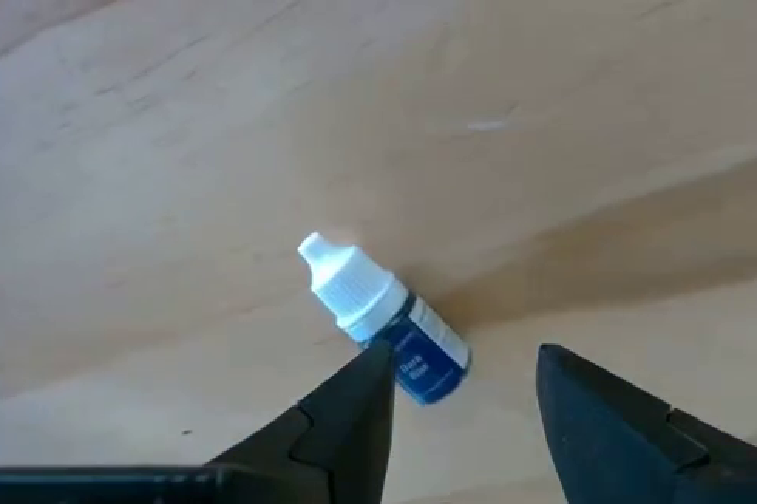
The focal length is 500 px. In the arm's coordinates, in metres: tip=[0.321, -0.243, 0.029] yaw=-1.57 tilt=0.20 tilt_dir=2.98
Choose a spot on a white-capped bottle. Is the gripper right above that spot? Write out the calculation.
White-capped bottle: pixel (379, 309)
Where the gripper would land: (471, 312)
Offset right in the image ≈ -0.021 m
Offset up in the image ≈ 0.010 m
Image right, in the arm's axes = (cos(yaw), sin(yaw)) = (cos(-1.57), sin(-1.57)) = (0.001, -1.000)
Image up, in the arm's axes = (-sin(yaw), cos(yaw)) = (1.000, 0.001)
Move = offset right * image right + offset up * image up = -0.021 * (0.001, -1.000) + 0.010 * (1.000, 0.001) = (0.010, 0.021) m
Target = tip + move = (0.321, -0.243) + (0.010, 0.021) = (0.331, -0.222) m
Distance to move = sqrt(0.010^2 + 0.021^2) = 0.023 m
Lined up (within 0.02 m)? 0.023 >= 0.02, so no
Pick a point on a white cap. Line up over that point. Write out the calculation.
White cap: pixel (357, 288)
Where the gripper would land: (471, 312)
Offset right in the image ≈ -0.026 m
Offset up in the image ≈ 0.014 m
Image right, in the arm's axes = (cos(yaw), sin(yaw)) = (cos(-1.57), sin(-1.57)) = (0.001, -1.000)
Image up, in the arm's axes = (-sin(yaw), cos(yaw)) = (1.000, 0.001)
Move = offset right * image right + offset up * image up = -0.026 * (0.001, -1.000) + 0.014 * (1.000, 0.001) = (0.014, 0.026) m
Target = tip + move = (0.321, -0.243) + (0.014, 0.026) = (0.335, -0.217) m
Distance to move = sqrt(0.014^2 + 0.026^2) = 0.030 m
Lined up before the move (within 0.02 m)? 0.030 >= 0.02, so no
